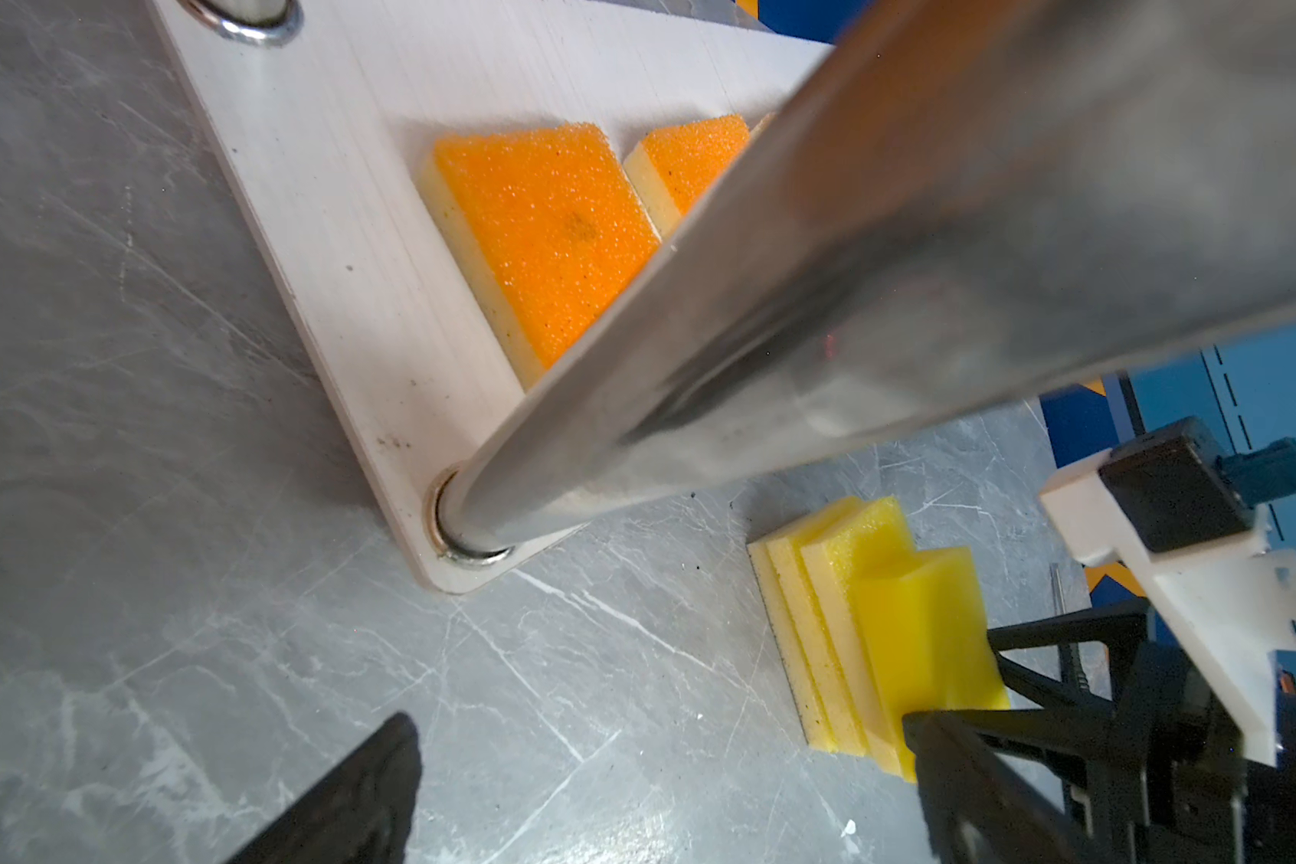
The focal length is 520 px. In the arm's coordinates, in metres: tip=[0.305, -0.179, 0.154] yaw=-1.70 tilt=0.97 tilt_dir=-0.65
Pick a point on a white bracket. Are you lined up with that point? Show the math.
White bracket: at (1196, 572)
Spot straight below the gripper: (462, 688)
Offset right in the picture ~ 0.177 m
Offset up in the picture ~ 0.036 m
Picture right, in the arm's axes = (cos(yaw), sin(yaw)) = (cos(-1.70), sin(-1.70)) = (-0.129, -0.992)
Picture up, in the arm's axes = (-sin(yaw), cos(yaw)) = (0.992, -0.129)
Move = offset right * picture right + offset up * picture up = 0.177 * (-0.129, -0.992) + 0.036 * (0.992, -0.129) = (0.013, -0.180) m
Target = tip + move = (0.305, -0.179) + (0.013, -0.180) = (0.318, -0.359) m
Distance to move = sqrt(0.013**2 + (-0.180)**2) = 0.180 m
Lined up (within 0.02 m)? 0.180 >= 0.02, so no
